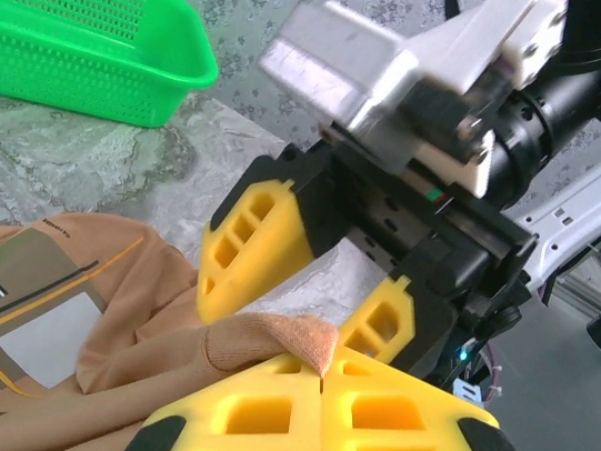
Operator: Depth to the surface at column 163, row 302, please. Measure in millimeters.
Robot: 333
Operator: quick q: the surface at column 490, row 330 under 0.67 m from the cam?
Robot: Yes
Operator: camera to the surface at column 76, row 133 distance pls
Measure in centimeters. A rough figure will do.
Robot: 48
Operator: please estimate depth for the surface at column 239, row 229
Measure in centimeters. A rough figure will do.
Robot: 18
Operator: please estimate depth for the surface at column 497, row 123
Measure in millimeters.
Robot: 168
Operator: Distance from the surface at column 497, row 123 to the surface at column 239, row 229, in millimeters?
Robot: 111
